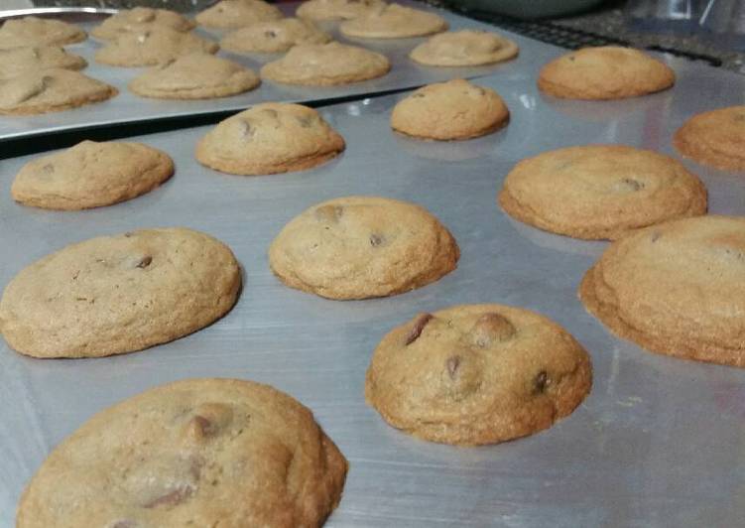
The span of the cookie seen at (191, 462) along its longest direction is 6.9 centimeters.
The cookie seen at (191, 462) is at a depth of 26.0 centimeters.
